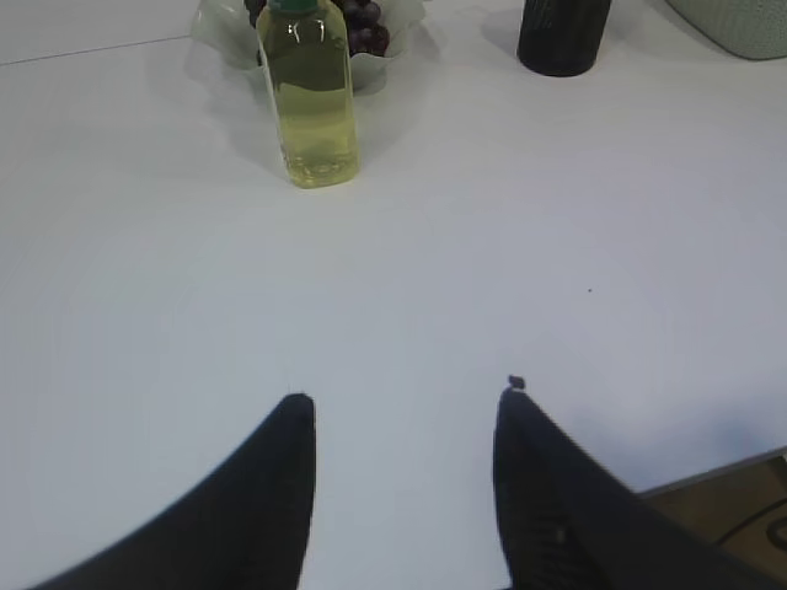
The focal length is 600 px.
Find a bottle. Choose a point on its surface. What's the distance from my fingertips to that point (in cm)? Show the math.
Where the fingertips would meet: pixel (405, 434), depth ≈ 12.0 cm
Bottle: pixel (301, 33), depth ≈ 40.7 cm
Forward = object depth - fingertip depth = 40.7 - 12.0 = 28.7 cm
Right of the fingertips ≈ -6.4 cm
Down from the fingertips ≈ -19.3 cm
Straight-line distance = √(forward² + right² + down²) = √(28.7² + (-6.4)² + (-19.3)²) = 35.2 cm
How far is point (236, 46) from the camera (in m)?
0.61
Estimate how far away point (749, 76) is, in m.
0.60
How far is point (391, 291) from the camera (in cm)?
43.8
